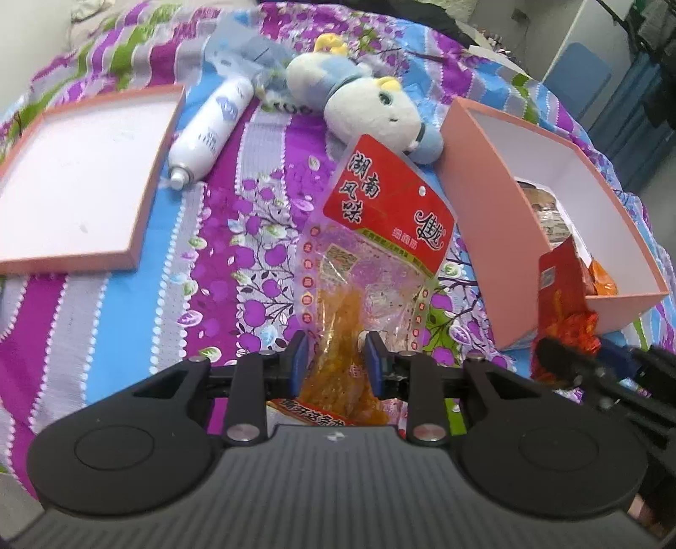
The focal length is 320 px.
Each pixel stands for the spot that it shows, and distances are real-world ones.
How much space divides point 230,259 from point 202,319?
0.07 meters

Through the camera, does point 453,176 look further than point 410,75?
No

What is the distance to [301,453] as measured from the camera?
54 mm

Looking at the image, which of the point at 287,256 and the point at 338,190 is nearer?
the point at 338,190

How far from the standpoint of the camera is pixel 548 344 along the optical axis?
149 millimetres

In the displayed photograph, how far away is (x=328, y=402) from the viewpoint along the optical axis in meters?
0.14

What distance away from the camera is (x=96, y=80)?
448 millimetres

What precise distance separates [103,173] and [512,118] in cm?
62.3

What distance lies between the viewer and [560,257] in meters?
0.17

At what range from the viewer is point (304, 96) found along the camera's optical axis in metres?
0.42

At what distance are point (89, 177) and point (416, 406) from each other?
457 millimetres

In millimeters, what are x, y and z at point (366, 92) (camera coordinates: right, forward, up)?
(37, 367, 226)

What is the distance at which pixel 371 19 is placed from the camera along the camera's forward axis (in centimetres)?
56.5

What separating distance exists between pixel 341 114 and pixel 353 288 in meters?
0.30

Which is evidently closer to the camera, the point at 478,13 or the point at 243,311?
the point at 243,311

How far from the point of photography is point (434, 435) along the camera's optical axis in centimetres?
5.9

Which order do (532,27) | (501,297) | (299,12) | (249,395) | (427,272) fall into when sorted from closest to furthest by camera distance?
(249,395)
(427,272)
(501,297)
(299,12)
(532,27)

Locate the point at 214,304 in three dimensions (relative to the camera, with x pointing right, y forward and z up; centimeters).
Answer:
(-11.1, 27.0, -3.5)

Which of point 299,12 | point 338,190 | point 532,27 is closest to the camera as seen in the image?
point 338,190

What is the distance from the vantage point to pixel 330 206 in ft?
0.49

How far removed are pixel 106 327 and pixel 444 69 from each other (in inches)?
30.67

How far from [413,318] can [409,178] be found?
0.08m

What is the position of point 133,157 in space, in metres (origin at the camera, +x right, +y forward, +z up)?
(-0.278, 0.349, 0.148)
